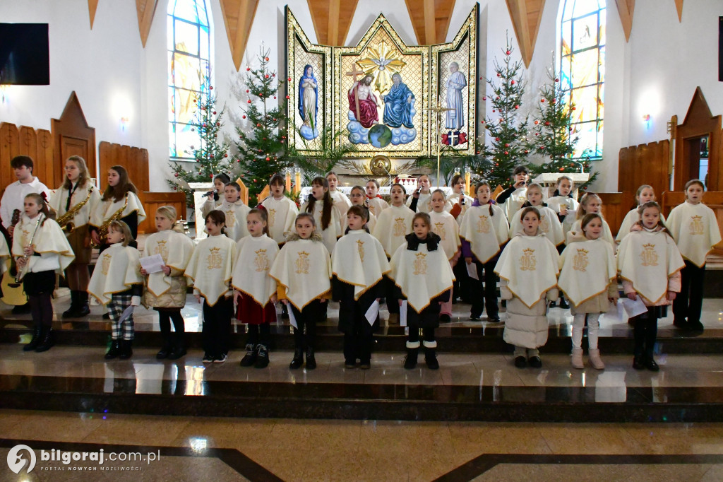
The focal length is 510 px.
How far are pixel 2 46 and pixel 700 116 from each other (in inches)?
441

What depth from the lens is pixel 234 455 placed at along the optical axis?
3053 millimetres

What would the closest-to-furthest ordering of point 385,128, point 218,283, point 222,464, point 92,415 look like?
point 222,464 → point 92,415 → point 218,283 → point 385,128

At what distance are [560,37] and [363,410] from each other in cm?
1209

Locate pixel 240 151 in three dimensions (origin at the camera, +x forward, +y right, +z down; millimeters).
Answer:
(12242, -2907, -2144)

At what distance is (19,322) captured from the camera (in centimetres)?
531

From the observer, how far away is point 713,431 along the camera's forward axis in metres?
3.39

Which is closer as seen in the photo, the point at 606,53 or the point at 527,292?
the point at 527,292

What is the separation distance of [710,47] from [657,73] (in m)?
1.47

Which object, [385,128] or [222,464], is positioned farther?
[385,128]

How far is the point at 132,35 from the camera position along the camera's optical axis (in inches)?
439

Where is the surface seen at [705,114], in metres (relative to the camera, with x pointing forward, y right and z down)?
(9.20, 6.21, -2.27)

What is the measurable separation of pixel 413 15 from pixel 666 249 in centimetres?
1138

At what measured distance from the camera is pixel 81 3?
31.0 feet

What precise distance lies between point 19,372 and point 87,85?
737cm

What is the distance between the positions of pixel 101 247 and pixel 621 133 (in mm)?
11032

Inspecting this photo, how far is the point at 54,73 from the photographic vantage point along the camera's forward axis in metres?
8.81

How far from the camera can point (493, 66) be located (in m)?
13.0

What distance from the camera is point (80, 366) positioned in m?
4.32

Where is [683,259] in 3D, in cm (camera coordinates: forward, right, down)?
(496, 314, 18)

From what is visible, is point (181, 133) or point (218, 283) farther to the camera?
point (181, 133)

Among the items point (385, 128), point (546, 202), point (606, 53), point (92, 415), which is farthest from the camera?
point (385, 128)

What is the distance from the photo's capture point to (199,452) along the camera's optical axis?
309cm
